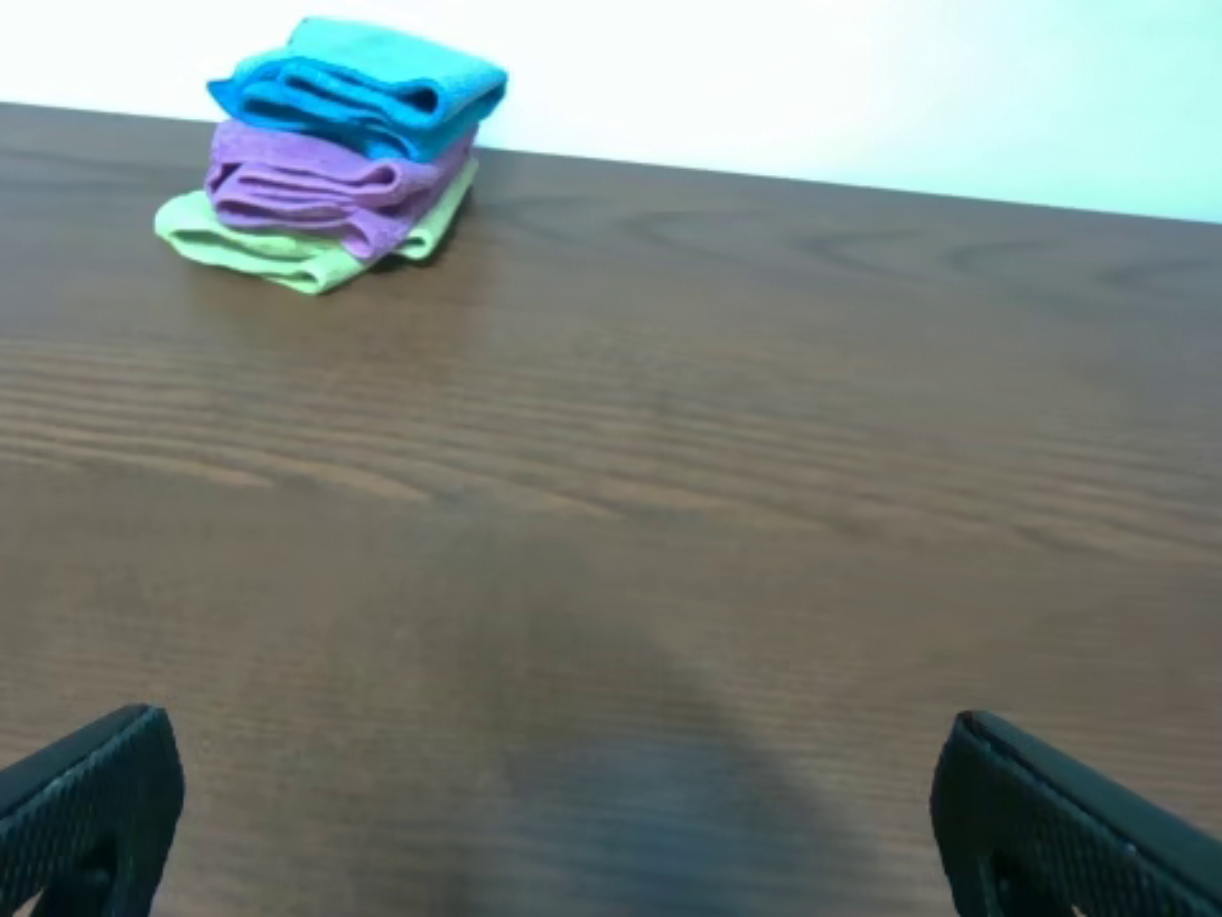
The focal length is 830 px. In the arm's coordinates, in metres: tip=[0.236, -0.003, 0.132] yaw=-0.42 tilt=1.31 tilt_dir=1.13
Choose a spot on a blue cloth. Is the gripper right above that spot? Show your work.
Blue cloth: at (367, 87)
Going straight down, the gripper lands: below the picture
Offset right in the picture ≈ -0.086 m
Offset up in the picture ≈ 0.370 m
Picture right, in the arm's axes = (cos(yaw), sin(yaw)) = (cos(-0.42), sin(-0.42)) = (0.913, -0.408)
Picture up, in the arm's axes = (-sin(yaw), cos(yaw)) = (0.408, 0.913)
Move = offset right · picture right + offset up · picture up = -0.086 · (0.913, -0.408) + 0.370 · (0.408, 0.913) = (0.072, 0.373) m
Goal = tip + move = (0.236, -0.003) + (0.072, 0.373) = (0.308, 0.370) m
Distance to move = √(0.072² + 0.373²) = 0.380 m
Lined up (within 0.02 m)? 0.380 ≥ 0.02, so no
